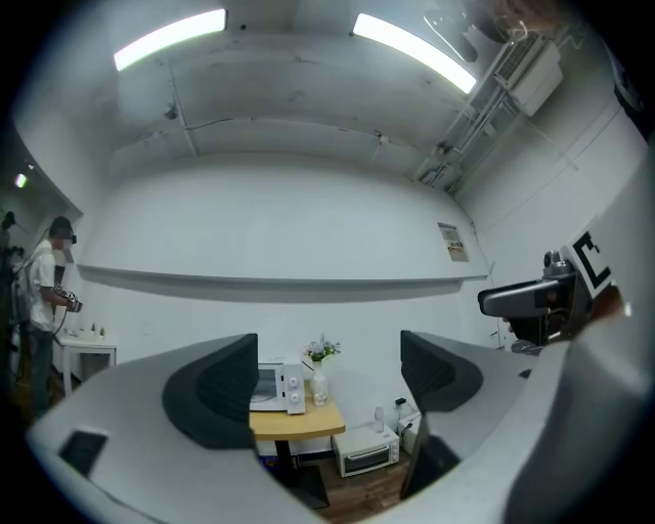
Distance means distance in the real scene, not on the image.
I'd like to know the distance between point (380, 195) and point (462, 271). 1.34 m
Given 4 m, is point (456, 308) nearer the camera than that? Yes
Find the distance between point (215, 336) and the camera. 0.94 m
